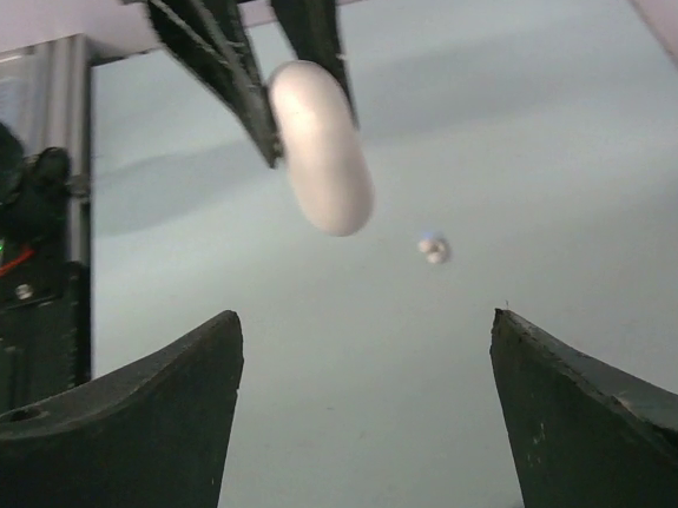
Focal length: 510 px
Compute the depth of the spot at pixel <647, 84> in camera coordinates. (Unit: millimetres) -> Estimated at 574 mm.
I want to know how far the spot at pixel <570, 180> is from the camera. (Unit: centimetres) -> Depth: 52.9 cm.
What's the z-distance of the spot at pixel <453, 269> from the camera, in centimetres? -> Looks like 50.1 cm.
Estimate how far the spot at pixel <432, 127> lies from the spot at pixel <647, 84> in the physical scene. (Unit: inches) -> approx 10.2 in
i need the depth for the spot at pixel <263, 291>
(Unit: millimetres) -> The depth is 520 mm.
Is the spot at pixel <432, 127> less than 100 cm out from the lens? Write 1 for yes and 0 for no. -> 1
